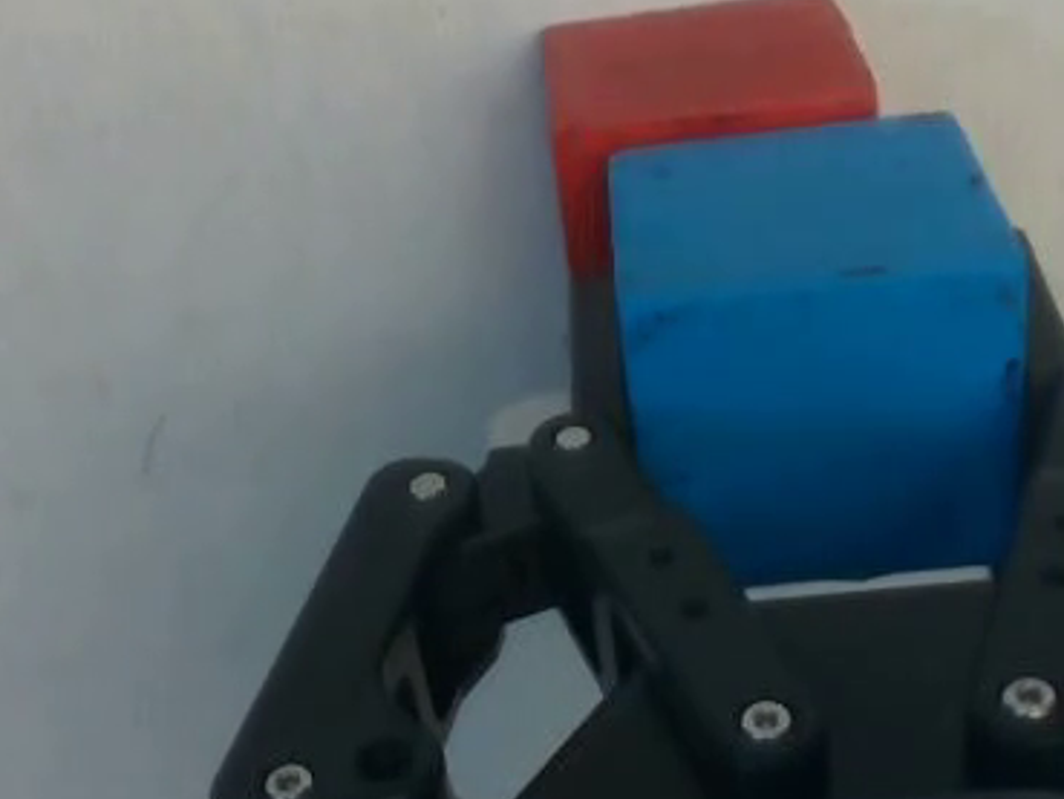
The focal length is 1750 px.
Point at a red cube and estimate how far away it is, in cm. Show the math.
Pixel: (705, 79)
Endpoints: (554, 155), (878, 103)
Size in pixels = √((878 − 554)² + (155 − 103)²) = 328 px
True size ≈ 4.7 cm
Depth = focal length × true size / size in pixels = 1750 × 4.7 / 328 = 25.1 cm
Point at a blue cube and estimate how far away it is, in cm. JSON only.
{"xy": [820, 336], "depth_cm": 19.3}
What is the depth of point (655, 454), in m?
0.200
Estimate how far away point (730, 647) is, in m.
0.147
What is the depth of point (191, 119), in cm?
30.0
